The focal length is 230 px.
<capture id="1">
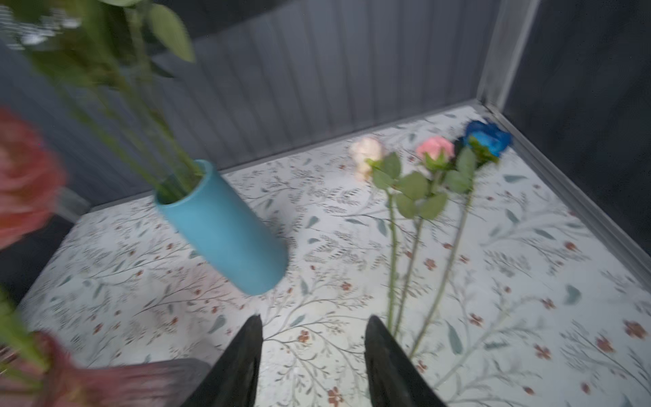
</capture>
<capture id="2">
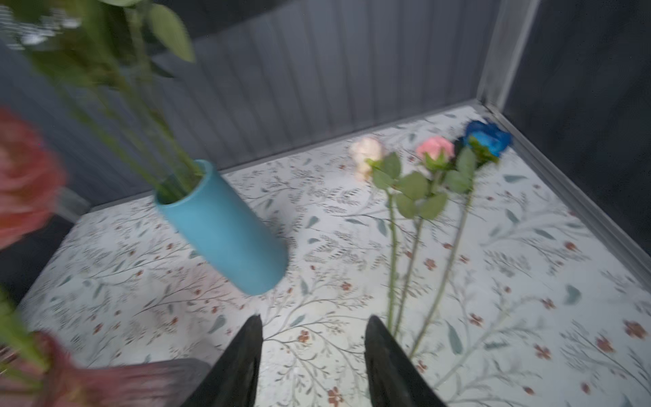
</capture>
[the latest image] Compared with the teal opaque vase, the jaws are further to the right in the image.
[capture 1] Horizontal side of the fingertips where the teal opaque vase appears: left
